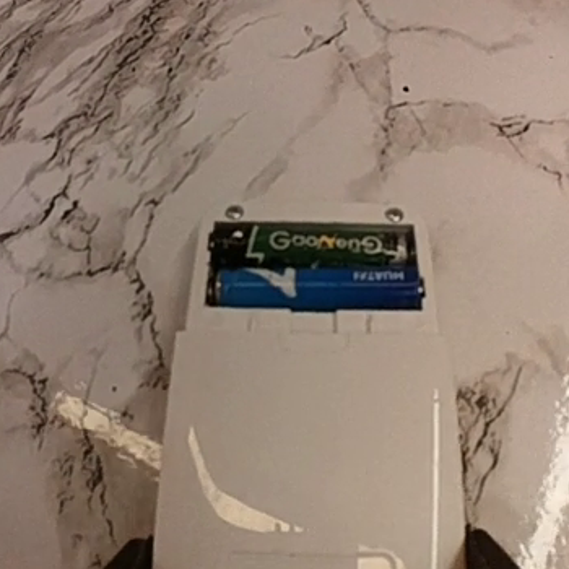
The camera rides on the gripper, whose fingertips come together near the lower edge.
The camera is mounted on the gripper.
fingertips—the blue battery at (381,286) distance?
0.059 metres

